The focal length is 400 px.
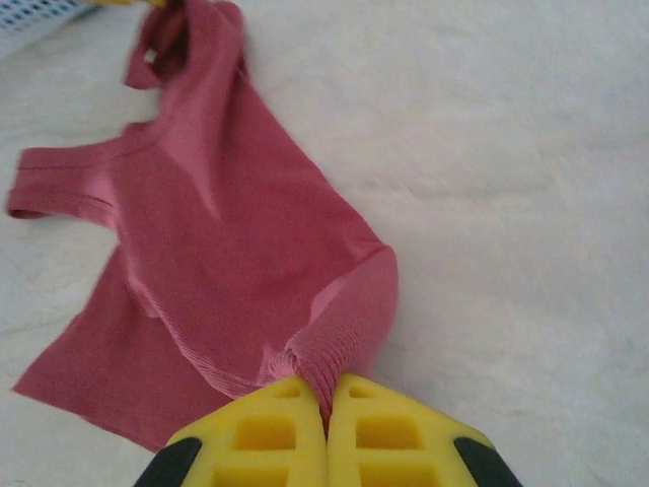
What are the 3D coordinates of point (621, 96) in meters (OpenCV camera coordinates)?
(0.210, -0.103, 0.275)

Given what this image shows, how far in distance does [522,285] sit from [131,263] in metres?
0.257

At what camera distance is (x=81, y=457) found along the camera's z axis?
0.876 feet

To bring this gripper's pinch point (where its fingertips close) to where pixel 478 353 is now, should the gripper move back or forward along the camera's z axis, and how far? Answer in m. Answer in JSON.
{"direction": "forward", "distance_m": 0.145}

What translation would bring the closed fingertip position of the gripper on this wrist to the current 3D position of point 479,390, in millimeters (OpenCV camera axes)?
(91, 49, 138)

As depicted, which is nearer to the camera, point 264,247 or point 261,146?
point 264,247

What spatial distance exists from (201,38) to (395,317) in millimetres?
265

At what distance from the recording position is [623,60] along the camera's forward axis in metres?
0.285

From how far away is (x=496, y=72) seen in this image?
11.95 inches

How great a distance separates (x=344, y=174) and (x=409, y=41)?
0.440ft

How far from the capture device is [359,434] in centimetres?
6.9

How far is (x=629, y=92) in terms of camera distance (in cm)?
27.5

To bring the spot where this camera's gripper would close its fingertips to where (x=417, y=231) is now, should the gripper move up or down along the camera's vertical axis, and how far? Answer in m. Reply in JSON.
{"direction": "up", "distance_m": 0.044}

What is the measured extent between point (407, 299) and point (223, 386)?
0.127 meters

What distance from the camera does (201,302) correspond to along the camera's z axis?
26.1 cm

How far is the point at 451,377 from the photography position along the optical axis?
236mm

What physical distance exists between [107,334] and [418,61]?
1.028 ft

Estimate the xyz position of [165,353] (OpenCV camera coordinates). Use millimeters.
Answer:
(-104, 73, 267)

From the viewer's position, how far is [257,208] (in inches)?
11.20

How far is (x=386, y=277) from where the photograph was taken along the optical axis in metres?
0.227

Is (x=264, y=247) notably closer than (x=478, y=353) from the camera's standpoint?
No

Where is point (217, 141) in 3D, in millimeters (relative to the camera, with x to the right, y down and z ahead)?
(-77, -78, 301)

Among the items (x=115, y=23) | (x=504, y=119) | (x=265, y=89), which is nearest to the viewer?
(x=504, y=119)

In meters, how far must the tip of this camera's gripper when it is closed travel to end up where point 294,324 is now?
0.160

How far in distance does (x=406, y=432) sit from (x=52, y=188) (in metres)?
0.365

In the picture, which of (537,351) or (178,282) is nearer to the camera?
(537,351)

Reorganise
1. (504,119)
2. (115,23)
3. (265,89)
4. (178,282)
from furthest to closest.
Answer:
(115,23), (265,89), (504,119), (178,282)
